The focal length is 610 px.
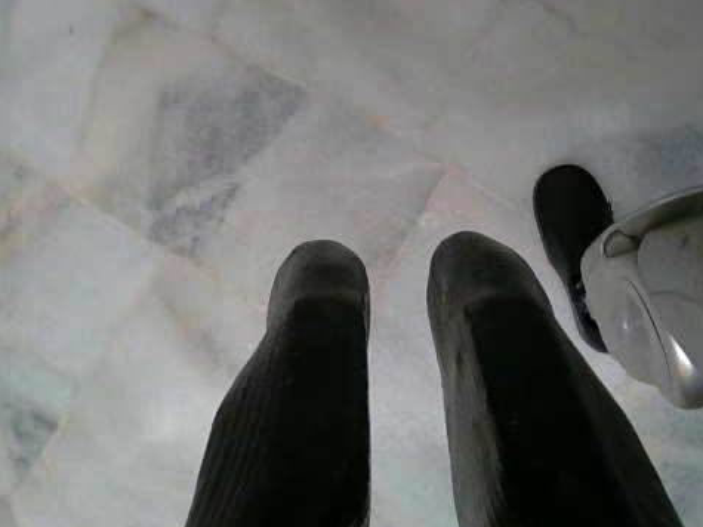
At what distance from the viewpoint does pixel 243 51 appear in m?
0.693

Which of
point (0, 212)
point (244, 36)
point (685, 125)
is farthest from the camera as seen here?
point (0, 212)

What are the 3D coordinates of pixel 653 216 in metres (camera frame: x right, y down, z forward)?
(0.152, -0.024, 0.305)

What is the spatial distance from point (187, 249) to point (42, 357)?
283mm

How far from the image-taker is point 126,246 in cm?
77.9

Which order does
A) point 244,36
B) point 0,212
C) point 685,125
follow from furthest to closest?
point 0,212, point 244,36, point 685,125

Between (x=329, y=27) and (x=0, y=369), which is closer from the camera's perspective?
(x=329, y=27)

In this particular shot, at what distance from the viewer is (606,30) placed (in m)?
0.595

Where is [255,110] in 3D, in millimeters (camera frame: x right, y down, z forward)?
(-111, -177, 700)

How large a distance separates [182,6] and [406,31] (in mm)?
270

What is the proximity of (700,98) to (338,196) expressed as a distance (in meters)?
0.382

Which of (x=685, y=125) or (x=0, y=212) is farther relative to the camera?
(x=0, y=212)

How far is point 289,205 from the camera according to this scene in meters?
0.707

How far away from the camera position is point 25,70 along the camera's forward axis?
30.96 inches

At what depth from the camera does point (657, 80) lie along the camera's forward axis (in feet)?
1.939

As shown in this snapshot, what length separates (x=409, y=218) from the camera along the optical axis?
674mm

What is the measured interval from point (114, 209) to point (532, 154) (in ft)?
1.678

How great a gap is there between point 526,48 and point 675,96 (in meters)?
0.154

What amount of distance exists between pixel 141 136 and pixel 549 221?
1.610 feet

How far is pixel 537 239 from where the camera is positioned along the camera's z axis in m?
0.645

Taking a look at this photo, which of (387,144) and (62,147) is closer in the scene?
(387,144)

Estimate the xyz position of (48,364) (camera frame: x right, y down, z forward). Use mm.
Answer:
(-416, 138, 848)

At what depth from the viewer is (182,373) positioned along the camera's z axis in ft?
2.586
